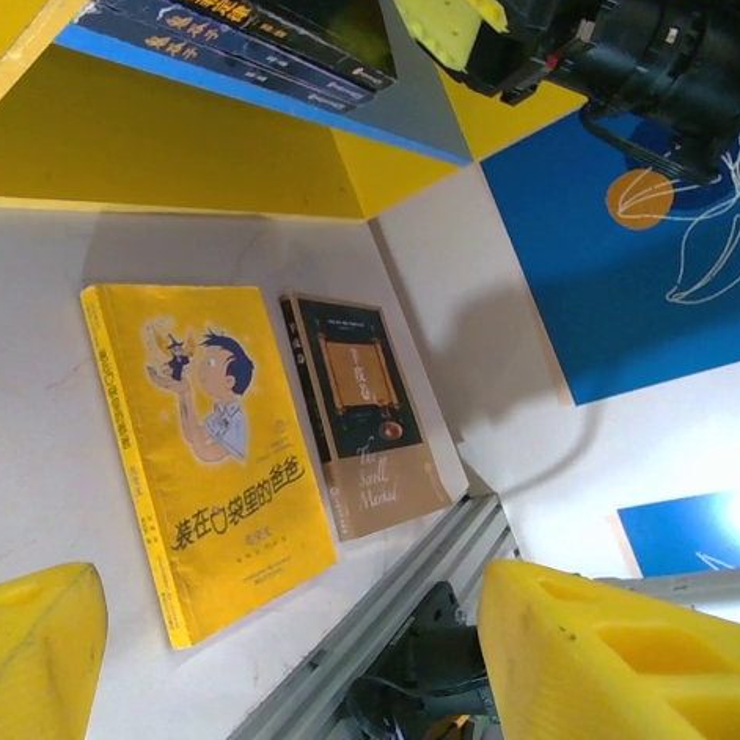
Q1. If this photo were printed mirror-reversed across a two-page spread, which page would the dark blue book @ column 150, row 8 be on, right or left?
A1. right

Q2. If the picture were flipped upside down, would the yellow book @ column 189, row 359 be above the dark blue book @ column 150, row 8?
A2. yes

